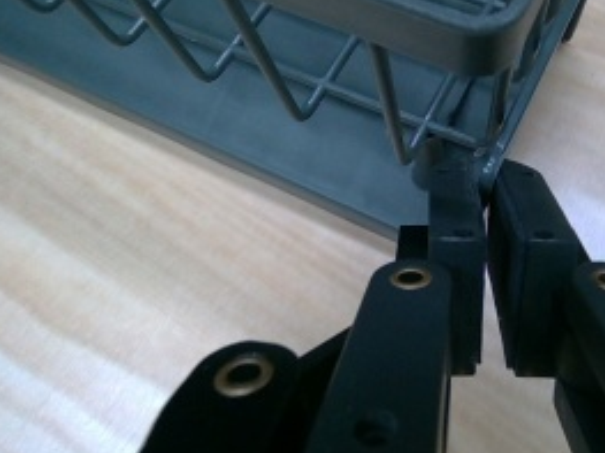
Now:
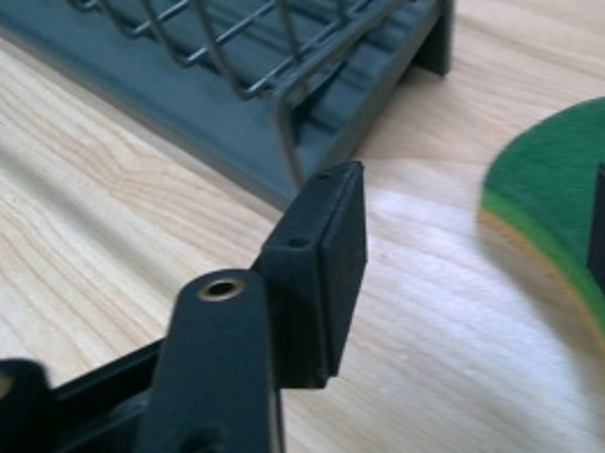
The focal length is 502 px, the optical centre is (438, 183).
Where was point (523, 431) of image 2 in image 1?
out of view
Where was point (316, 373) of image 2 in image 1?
on the gripper
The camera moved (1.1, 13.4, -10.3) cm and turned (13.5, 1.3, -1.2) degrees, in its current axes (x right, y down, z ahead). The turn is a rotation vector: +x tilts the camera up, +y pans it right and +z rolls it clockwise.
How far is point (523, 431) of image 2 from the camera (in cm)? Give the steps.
Match in image 1: out of view, so can't triangulate
Depth by eye ~ 14.0 cm
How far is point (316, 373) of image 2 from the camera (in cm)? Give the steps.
Match in image 1: it moves with the camera, so can't triangulate
Depth by eye ~ 7.6 cm
